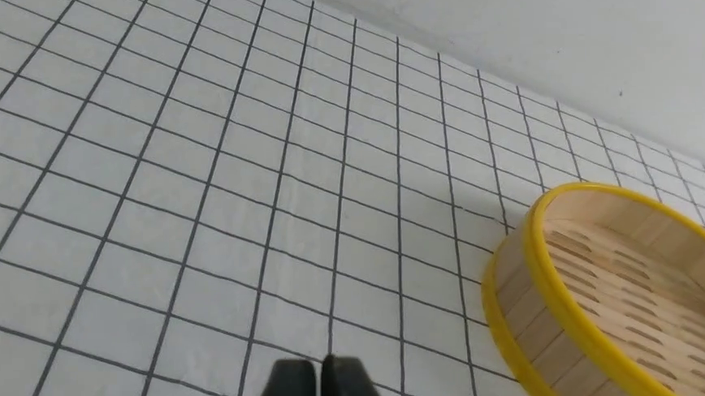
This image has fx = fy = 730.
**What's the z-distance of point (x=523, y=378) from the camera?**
0.469 m.

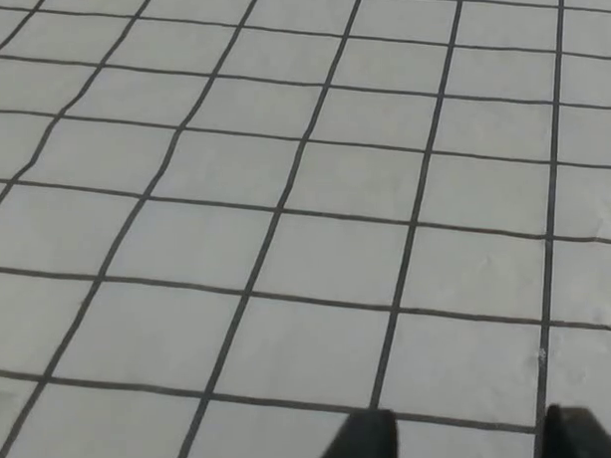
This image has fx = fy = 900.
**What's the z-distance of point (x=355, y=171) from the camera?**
0.336 m.

